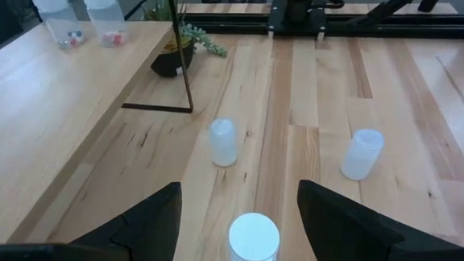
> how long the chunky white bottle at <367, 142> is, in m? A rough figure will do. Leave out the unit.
0.07
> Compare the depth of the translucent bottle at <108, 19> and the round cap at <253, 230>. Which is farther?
translucent bottle
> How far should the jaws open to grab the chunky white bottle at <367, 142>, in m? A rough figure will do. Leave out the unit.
0.03
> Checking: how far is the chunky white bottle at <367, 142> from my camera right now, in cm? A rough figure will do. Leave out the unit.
29
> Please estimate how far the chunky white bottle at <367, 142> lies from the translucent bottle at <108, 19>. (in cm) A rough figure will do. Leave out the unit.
32
